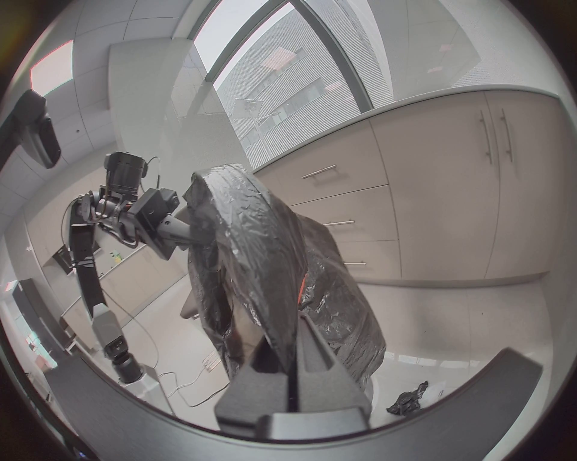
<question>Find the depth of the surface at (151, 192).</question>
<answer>Approximately 15.0 centimeters</answer>
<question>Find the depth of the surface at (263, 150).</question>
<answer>Approximately 130.0 centimeters</answer>
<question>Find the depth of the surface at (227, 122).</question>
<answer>Approximately 132.8 centimeters</answer>
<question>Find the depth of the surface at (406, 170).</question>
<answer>Approximately 38.9 centimeters</answer>
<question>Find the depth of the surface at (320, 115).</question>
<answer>Approximately 85.2 centimeters</answer>
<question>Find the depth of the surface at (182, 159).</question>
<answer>Approximately 108.5 centimeters</answer>
